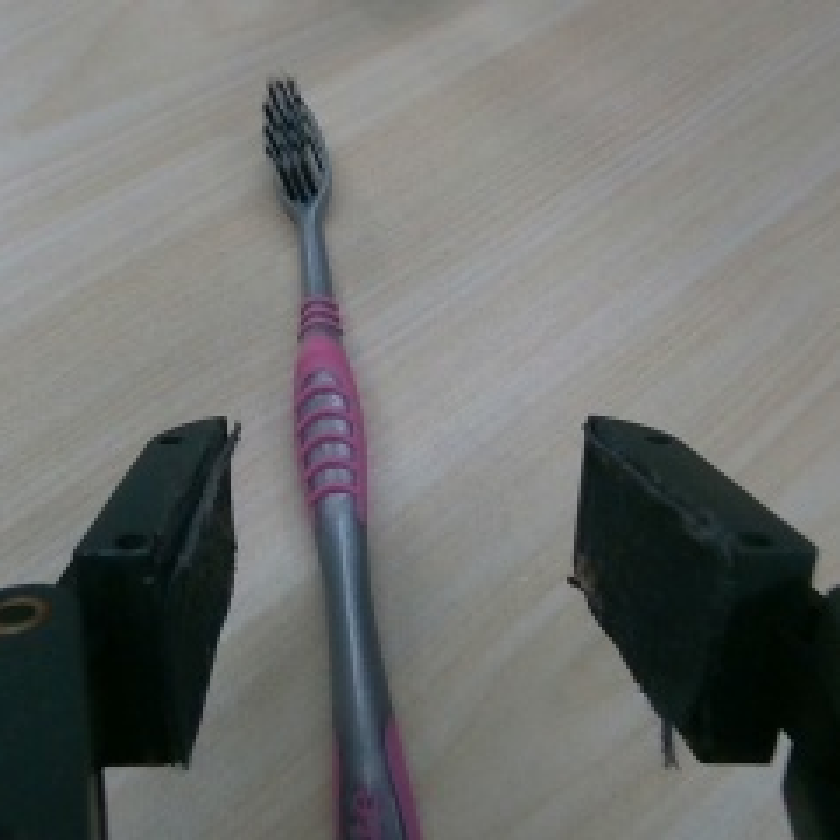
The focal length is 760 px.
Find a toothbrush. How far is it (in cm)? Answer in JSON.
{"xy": [344, 509], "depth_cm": 13.7}
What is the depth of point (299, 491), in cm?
14.4
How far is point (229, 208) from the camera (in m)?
0.17
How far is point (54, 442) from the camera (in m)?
0.15
